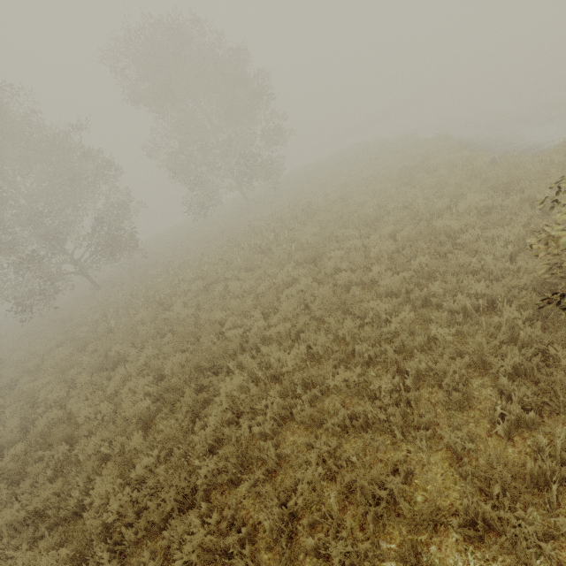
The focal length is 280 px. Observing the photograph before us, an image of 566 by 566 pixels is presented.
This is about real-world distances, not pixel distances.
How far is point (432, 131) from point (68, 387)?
89.2 feet

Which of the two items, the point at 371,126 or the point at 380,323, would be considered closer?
the point at 380,323

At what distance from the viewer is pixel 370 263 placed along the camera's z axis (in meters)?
8.11

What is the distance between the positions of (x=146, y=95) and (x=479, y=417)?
965 inches

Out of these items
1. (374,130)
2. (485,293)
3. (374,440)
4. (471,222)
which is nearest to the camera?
(374,440)

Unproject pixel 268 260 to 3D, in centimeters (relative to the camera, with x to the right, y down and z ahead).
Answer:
(-59, -91, 1144)

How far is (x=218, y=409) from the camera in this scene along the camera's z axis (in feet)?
19.0

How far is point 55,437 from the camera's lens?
6.76m

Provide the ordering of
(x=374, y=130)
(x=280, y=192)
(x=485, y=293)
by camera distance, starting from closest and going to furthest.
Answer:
(x=485, y=293) < (x=280, y=192) < (x=374, y=130)

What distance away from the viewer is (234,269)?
11.9 meters

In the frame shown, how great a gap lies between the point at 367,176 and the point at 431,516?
1605cm

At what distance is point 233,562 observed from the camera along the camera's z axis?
10.9ft

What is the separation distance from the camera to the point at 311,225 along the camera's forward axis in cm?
1224

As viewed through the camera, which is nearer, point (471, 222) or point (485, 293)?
point (485, 293)

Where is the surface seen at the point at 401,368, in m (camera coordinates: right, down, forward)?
(1.99, 1.43, 4.74)

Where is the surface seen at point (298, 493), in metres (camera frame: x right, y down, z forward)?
(0.19, 2.60, 3.51)

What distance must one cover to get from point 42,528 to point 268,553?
176 inches

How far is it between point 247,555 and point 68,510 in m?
4.18

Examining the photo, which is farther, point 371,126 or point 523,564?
point 371,126

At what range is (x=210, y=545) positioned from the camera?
11.5 feet

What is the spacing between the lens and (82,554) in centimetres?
427

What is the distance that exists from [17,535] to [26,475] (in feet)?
7.48
